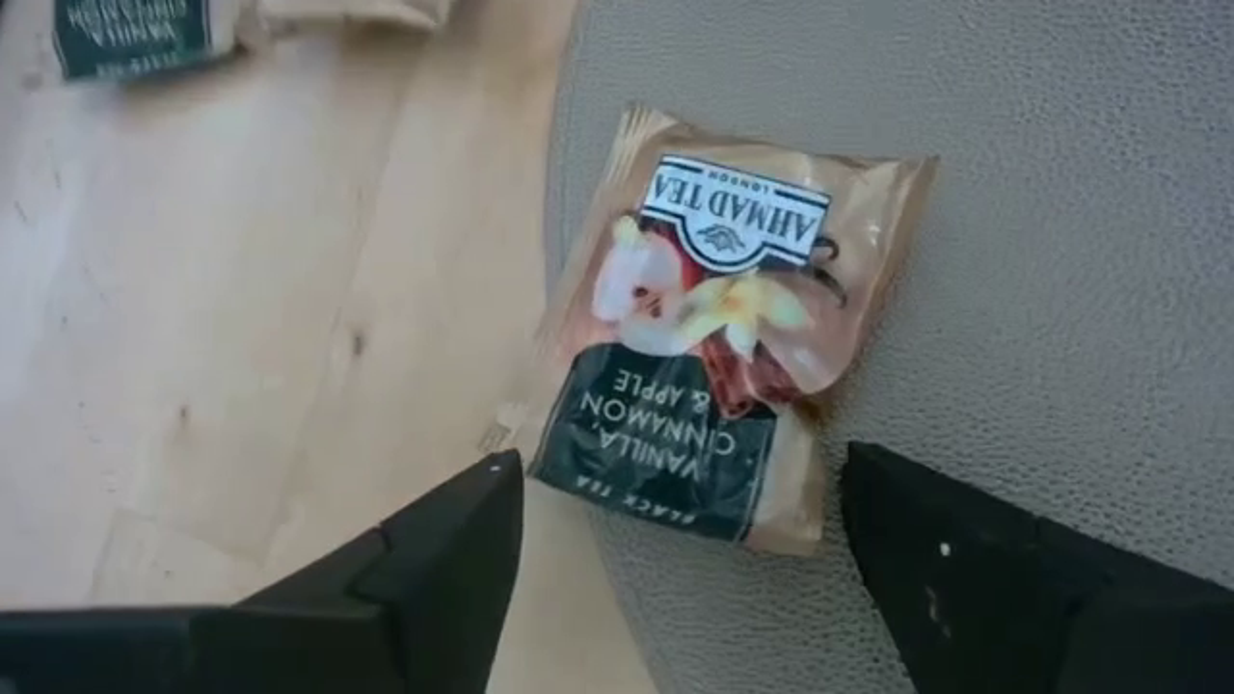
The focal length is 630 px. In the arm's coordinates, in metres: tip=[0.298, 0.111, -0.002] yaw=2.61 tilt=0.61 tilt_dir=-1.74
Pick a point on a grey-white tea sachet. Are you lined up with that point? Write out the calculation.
Grey-white tea sachet: at (724, 317)
Spot straight below the gripper: (679, 461)
Offset right in the picture ~ 0.009 m
Offset up in the picture ~ 0.022 m
Picture right, in the arm's axes = (cos(yaw), sin(yaw)) = (cos(2.61), sin(2.61)) = (-0.862, 0.507)
Picture up, in the arm's axes = (-sin(yaw), cos(yaw)) = (-0.507, -0.862)
Move = offset right * picture right + offset up * picture up = 0.009 * (-0.862, 0.507) + 0.022 * (-0.507, -0.862) = (-0.019, -0.014) m
New position = tip + move = (0.298, 0.111) + (-0.019, -0.014) = (0.279, 0.097) m
Length of the move = sqrt((-0.019)**2 + (-0.014)**2) = 0.024 m
Lined up (within 0.02 m)? 0.024 >= 0.02, so no
